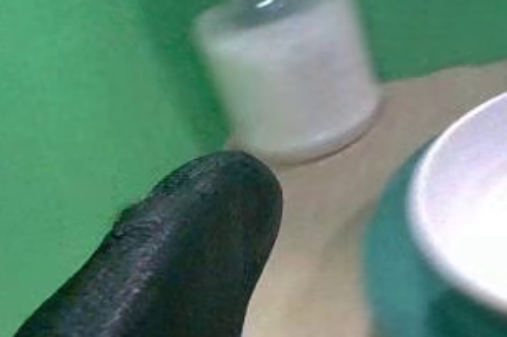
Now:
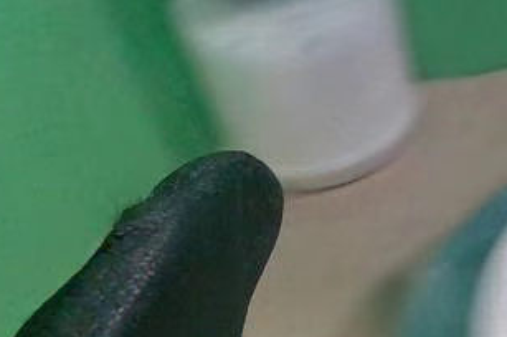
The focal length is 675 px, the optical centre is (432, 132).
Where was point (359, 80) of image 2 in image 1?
[332, 76]
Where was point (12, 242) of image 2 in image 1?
[93, 191]
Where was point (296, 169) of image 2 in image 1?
[289, 144]
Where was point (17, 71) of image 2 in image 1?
[91, 74]
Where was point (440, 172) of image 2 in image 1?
[396, 143]
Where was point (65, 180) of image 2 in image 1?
[124, 153]
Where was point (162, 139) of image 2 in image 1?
[186, 129]
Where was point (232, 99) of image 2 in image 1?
[239, 95]
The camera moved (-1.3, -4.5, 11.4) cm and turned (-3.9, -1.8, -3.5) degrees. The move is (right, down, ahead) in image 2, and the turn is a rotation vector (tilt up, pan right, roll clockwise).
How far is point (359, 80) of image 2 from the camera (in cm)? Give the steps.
Match in image 1: (332, 76)
Lens distortion: small
With the camera's turn undone = (332, 76) rotated by (3.9, 1.8, 3.5) degrees = (358, 24)
Disparity in y = 24 − 80 = -56 px
Pixels from centre = 24 − 132 = -108 px
Depth = (focal length × move down − pixels from centre × move ahead) ÷ disparity = (675 × (-4.5) − (-108) × 11.4) ÷ (-56) = (-3037.5 − (-1231.2)) ÷ (-56) = -1806.3 ÷ (-56) = 32.3 cm
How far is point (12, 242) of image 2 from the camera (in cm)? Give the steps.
Match in image 1: (93, 191)
Lens distortion: small
With the camera's turn undone = (93, 191) rotated by (3.9, 1.8, 3.5) degrees = (118, 125)
Disparity in y = 125 − 242 = -117 px
Pixels from centre = 125 − 132 = -7 px
Depth = (focal length × move down − pixels from centre × move ahead) ÷ disparity = (675 × (-4.5) − (-7) × 11.4) ÷ (-117) = (-3037.5 − (-79.8)) ÷ (-117) = -2957.7 ÷ (-117) = 25.3 cm
